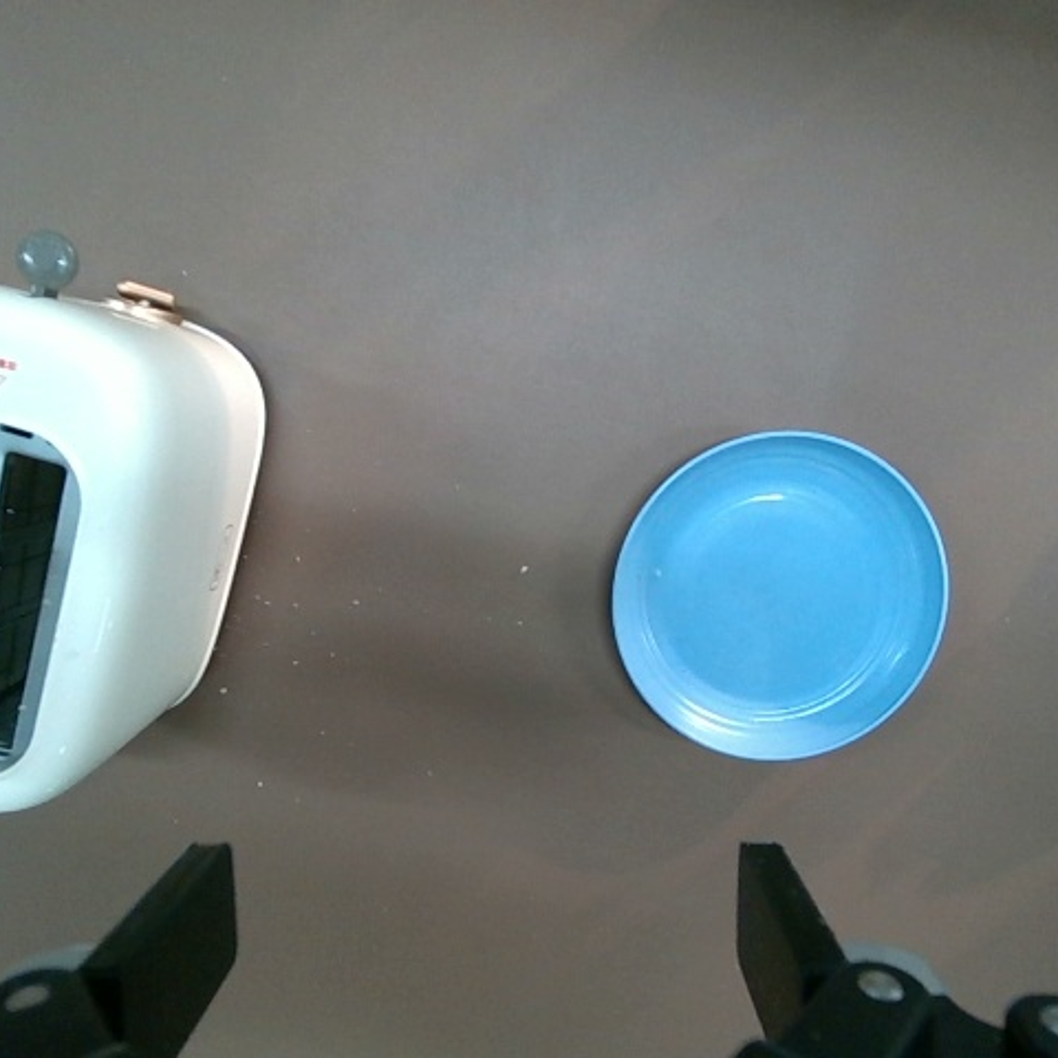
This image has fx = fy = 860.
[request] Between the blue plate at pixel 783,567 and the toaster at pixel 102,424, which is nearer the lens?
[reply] the toaster
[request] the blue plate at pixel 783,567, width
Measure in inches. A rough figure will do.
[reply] 8 inches
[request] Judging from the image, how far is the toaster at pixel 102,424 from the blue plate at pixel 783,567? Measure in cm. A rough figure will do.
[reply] 38 centimetres
